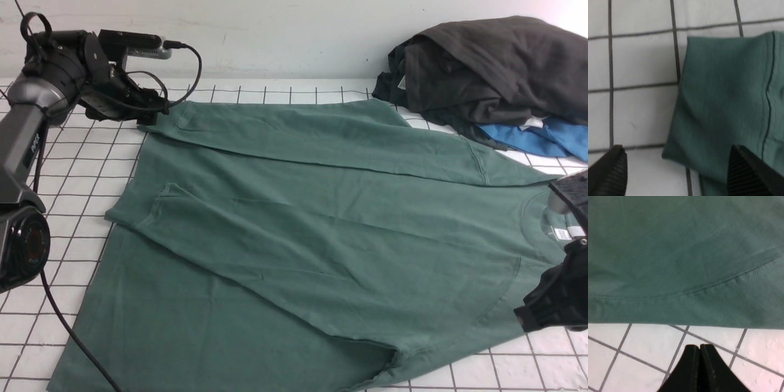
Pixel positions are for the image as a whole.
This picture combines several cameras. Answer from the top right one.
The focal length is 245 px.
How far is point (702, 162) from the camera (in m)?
0.156
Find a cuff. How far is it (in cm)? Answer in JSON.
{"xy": [720, 95], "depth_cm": 16.8}
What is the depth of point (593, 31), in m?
0.192
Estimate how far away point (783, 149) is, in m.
0.157
